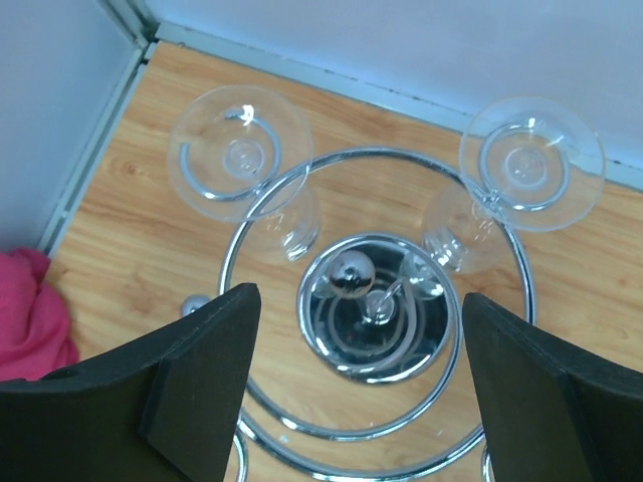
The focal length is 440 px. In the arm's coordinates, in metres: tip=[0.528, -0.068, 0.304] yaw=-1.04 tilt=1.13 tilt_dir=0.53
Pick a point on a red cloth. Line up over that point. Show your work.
Red cloth: pixel (0, 340)
Where the gripper would land: (359, 338)
Offset right in the picture ≈ -0.311 m
Offset up in the picture ≈ -0.012 m
Picture right, in the arm's axes = (cos(yaw), sin(yaw)) = (cos(-1.04), sin(-1.04)) = (0.506, -0.862)
Picture up, in the arm's axes = (-sin(yaw), cos(yaw)) = (0.862, 0.506)
Move = offset right × picture right + offset up × picture up = -0.311 × (0.506, -0.862) + (-0.012) × (0.862, 0.506) = (-0.168, 0.262) m
New position = tip + move = (0.528, -0.068) + (-0.168, 0.262) = (0.360, 0.194) m
Length of the move = √((-0.168)² + 0.262²) = 0.311 m
Already lined up (within 0.02 m)? 0.311 ≥ 0.02, so no
